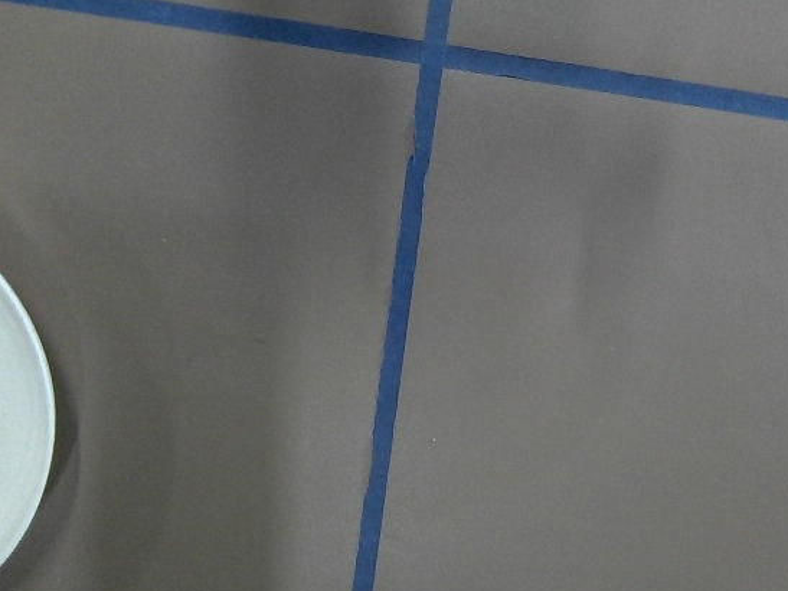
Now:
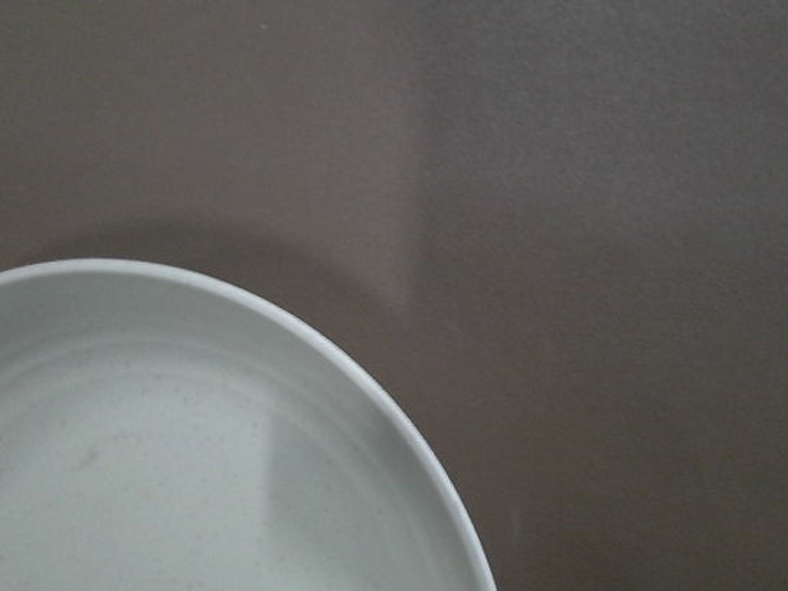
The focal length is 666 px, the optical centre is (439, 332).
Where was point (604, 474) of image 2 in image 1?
[59, 334]
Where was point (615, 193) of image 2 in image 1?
[53, 170]
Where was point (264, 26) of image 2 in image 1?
out of view
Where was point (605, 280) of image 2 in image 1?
[51, 222]
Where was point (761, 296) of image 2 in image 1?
[139, 231]
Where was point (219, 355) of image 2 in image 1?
out of view
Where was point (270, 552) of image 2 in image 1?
out of view
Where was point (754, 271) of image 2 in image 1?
[134, 217]
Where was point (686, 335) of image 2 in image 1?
[99, 253]
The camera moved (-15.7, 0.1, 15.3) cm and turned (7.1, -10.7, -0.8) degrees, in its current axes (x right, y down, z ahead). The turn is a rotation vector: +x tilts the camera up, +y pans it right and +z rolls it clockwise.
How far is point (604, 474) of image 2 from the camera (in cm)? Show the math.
Same point in image 1: (59, 334)
Lens distortion: small
Without the rotation = (59, 334) rotated by (-7.1, 10.7, 0.8) degrees = (207, 410)
Disparity in x = 207 − 604 = -397 px
Pixels from centre = 207 − 439 = -232 px
Depth = (focal length × move right − pixels from centre × move ahead) ÷ disparity = (666 × (-15.7) − (-232) × 15.3) ÷ (-397) = (-10456.2 − (-3549.6)) ÷ (-397) = -6906.6 ÷ (-397) = 17.4 cm
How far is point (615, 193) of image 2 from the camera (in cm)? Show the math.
Same point in image 1: (53, 170)
Lens distortion: small
Without the rotation = (53, 170) rotated by (-7.1, 10.7, 0.8) degrees = (212, 261)
Disparity in x = 212 − 615 = -403 px
Pixels from centre = 212 − 439 = -227 px
Depth = (focal length × move right − pixels from centre × move ahead) ÷ disparity = (666 × (-15.7) − (-227) × 15.3) ÷ (-403) = (-10456.2 − (-3473.1)) ÷ (-403) = -6983.1 ÷ (-403) = 17.3 cm
